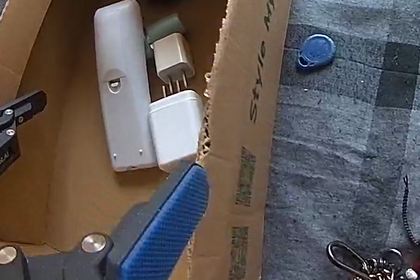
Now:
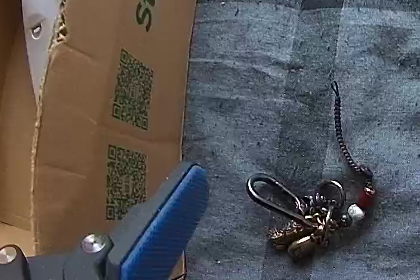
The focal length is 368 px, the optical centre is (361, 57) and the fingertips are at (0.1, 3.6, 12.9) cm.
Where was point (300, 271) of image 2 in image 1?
out of view
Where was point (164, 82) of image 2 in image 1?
[260, 162]
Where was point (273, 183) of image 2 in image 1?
[345, 248]
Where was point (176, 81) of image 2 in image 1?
[264, 158]
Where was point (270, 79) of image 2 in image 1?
[348, 165]
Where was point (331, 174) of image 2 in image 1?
[393, 244]
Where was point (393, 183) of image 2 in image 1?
out of view
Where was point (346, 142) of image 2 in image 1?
[409, 221]
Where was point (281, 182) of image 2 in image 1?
[351, 247]
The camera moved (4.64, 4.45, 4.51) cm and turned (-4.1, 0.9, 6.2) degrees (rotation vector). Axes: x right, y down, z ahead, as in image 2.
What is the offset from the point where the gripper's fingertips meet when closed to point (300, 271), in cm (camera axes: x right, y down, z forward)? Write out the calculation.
Match in image 1: out of view, so can't triangulate
Depth ≈ 16.9 cm
Right of the camera ≈ -3.2 cm
Down from the camera ≈ 11.3 cm
Offset = (right, down, depth) - fingertips = (-3.2, 11.3, 16.9) - (0.1, 3.6, 12.9) = (-3.3, 7.7, 4.0) cm
Between the fingers? no
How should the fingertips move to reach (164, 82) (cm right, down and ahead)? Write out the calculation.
Match in image 1: (260, 162)
Lens distortion: too large to triangulate
Depth ≈ 18.1 cm
Right of the camera ≈ -10.8 cm
Down from the camera ≈ 1.4 cm
Offset = (right, down, depth) - fingertips = (-10.8, 1.4, 18.1) - (0.1, 3.6, 12.9) = (-10.9, -2.2, 5.2) cm
Between the fingers? no
